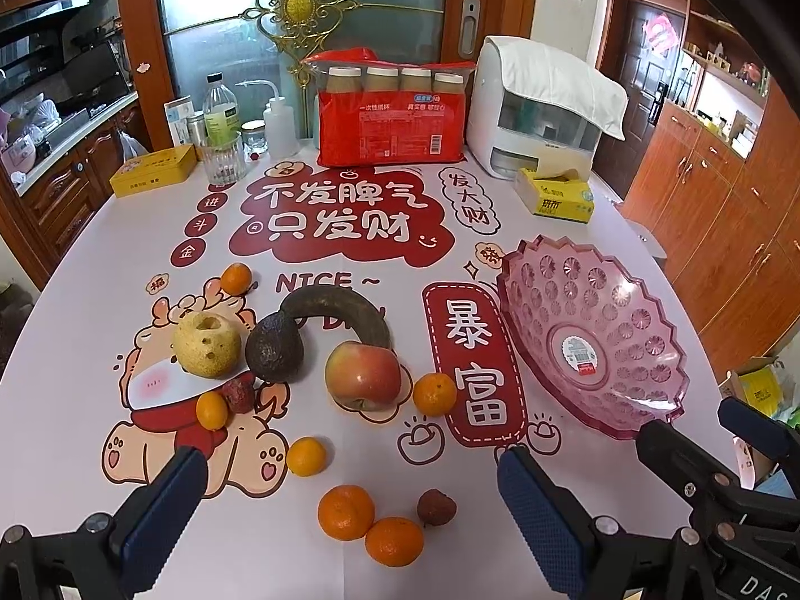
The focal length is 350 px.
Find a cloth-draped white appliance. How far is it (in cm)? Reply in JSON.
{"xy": [538, 116], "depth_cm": 44.9}
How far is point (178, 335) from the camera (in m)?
0.31
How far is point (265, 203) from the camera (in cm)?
52.4
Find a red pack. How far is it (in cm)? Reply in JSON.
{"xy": [389, 130], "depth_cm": 52.8}
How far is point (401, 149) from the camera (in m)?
0.56
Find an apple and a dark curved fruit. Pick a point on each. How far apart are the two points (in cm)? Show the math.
Apple: pixel (364, 374), depth ≈ 28.7 cm
Dark curved fruit: pixel (340, 308), depth ≈ 36.7 cm
Difference in the image plane ≈ 6.8 cm
Depth difference = 36.7 - 28.7 = 8.0 cm
Straight-line distance = sqrt(difference in the image plane^2 + depth difference^2) = sqrt(6.8^2 + 8.0^2) = 10.5 cm
